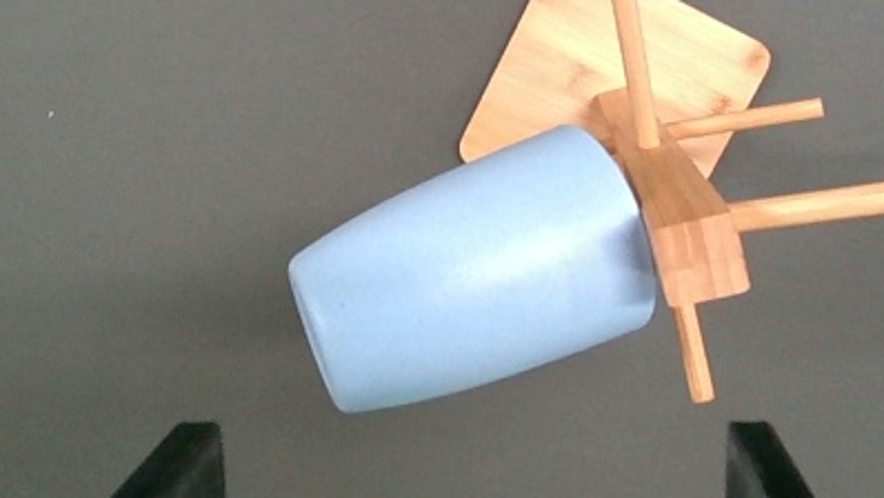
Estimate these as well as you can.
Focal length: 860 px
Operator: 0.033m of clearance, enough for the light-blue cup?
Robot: no
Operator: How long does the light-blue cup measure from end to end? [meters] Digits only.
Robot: 0.114
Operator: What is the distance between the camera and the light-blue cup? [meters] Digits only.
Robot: 0.272
